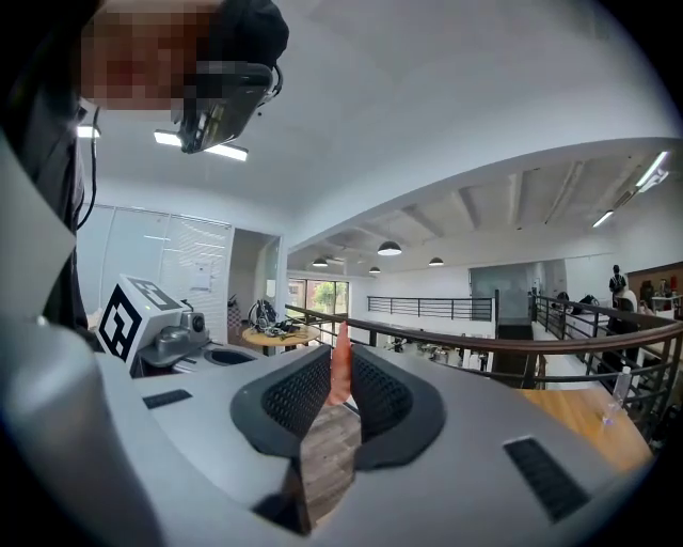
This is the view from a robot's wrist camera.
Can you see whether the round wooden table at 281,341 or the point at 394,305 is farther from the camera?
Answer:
The point at 394,305
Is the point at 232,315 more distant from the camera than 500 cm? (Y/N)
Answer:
N
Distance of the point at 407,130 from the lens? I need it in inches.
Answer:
45.7 in
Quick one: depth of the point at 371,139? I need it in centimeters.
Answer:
151.2 cm
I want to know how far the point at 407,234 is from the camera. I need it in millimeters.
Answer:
5054 mm
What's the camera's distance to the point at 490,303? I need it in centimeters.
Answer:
395.1 cm
